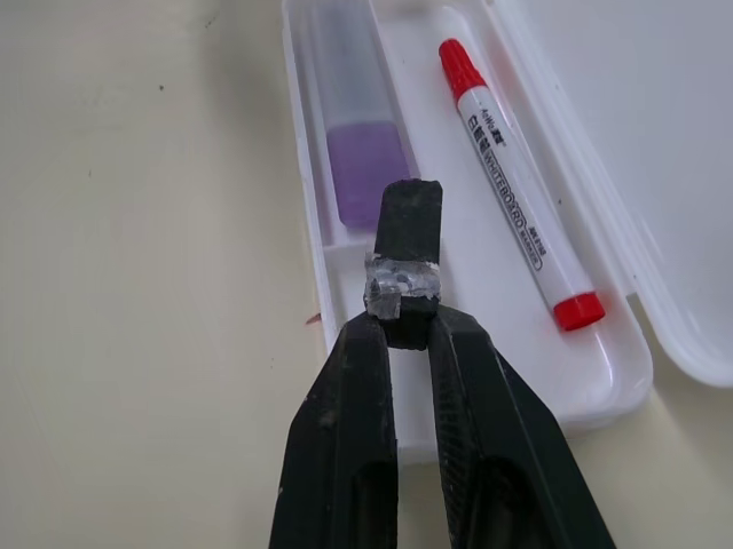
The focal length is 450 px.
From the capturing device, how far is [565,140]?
0.154 metres

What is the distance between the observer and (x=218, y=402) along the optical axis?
0.431ft

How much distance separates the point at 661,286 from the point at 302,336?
107mm

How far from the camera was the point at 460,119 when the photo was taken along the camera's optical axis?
174mm

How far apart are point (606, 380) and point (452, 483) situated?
84mm

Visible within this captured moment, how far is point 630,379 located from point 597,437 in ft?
0.064

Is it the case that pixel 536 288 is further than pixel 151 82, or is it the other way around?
pixel 151 82

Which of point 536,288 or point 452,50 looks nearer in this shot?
point 536,288

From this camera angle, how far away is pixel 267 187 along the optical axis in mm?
165

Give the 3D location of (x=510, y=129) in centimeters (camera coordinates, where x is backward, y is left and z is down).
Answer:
(-16.2, -5.4, -5.2)

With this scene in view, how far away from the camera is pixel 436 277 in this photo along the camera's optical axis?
0.094m

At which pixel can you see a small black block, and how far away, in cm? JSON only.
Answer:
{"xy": [409, 235], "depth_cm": 9.9}

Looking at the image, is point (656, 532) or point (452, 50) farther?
point (452, 50)

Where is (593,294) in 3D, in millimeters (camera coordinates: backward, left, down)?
(-133, -69, 6)

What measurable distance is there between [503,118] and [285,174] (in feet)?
0.269

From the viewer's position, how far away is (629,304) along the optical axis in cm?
13.2

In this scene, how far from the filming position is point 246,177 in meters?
0.167

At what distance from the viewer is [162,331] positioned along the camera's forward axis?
0.141m
